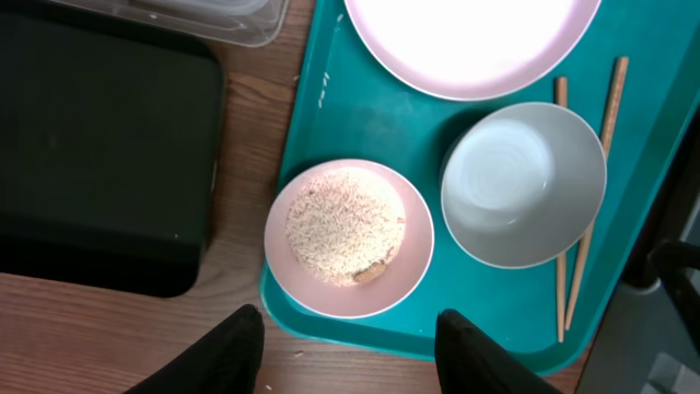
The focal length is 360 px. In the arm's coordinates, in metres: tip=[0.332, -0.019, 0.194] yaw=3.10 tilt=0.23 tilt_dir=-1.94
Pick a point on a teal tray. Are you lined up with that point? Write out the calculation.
Teal tray: pixel (363, 118)
Going straight down, the gripper lands at: (331, 185)
Gap right in the image ≈ 0.026 m
Gap up in the image ≈ 0.051 m
Image right, in the arm's axes = (cos(yaw), sin(yaw)) = (cos(3.10), sin(3.10)) = (-0.999, 0.042)
Image up, in the arm's axes = (-sin(yaw), cos(yaw)) = (-0.042, -0.999)
Move = gap right × image right + gap up × image up = 0.026 × (-0.999, 0.042) + 0.051 × (-0.042, -0.999) = (-0.028, -0.050) m
Target = tip + move = (0.332, -0.019) + (-0.028, -0.050) = (0.304, -0.069) m
Length of the move = √((-0.028)² + (-0.050)²) = 0.057 m
Lined up (within 0.02 m)? 0.057 ≥ 0.02, so no
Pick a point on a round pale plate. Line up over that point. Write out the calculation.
Round pale plate: pixel (363, 300)
Going straight down, the gripper lands at: (331, 185)
Gap right in the image ≈ 0.024 m
Gap up in the image ≈ -0.087 m
Image right, in the arm's axes = (cos(yaw), sin(yaw)) = (cos(3.10), sin(3.10)) = (-0.999, 0.042)
Image up, in the arm's axes = (-sin(yaw), cos(yaw)) = (-0.042, -0.999)
Move = gap right × image right + gap up × image up = 0.024 × (-0.999, 0.042) + (-0.087) × (-0.042, -0.999) = (-0.020, 0.088) m
Target = tip + move = (0.332, -0.019) + (-0.020, 0.088) = (0.312, 0.069) m
Length of the move = √((-0.020)² + 0.088²) = 0.090 m
Already lined up (within 0.02 m)? 0.090 ≥ 0.02, so no
